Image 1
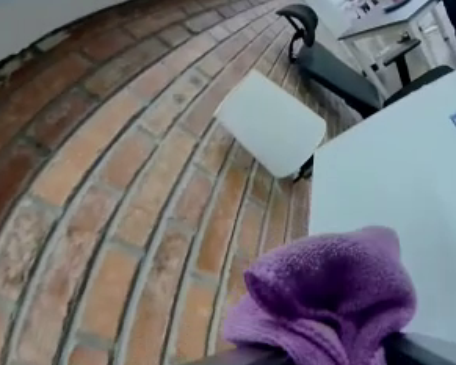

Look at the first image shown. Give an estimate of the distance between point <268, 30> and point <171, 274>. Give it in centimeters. 109.7 cm
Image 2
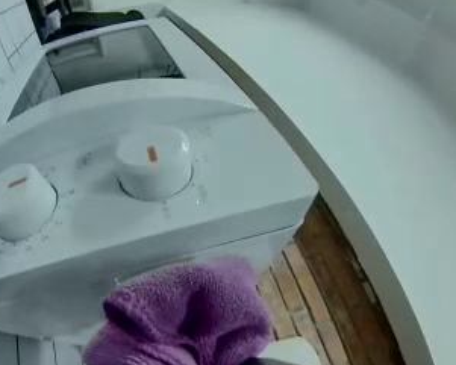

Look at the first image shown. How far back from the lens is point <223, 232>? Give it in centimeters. 41.9 cm
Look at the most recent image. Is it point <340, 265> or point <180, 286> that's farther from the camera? Point <340, 265>
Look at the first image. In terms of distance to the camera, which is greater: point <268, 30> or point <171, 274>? Point <268, 30>
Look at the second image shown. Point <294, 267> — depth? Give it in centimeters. 61.1 cm
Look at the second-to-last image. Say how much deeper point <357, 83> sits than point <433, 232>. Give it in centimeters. 84.4 cm
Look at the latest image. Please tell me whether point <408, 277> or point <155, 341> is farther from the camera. Point <408, 277>
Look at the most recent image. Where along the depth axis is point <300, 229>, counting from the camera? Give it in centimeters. 70.4 cm
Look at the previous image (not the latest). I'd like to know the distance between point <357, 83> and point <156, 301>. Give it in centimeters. 111.8 cm
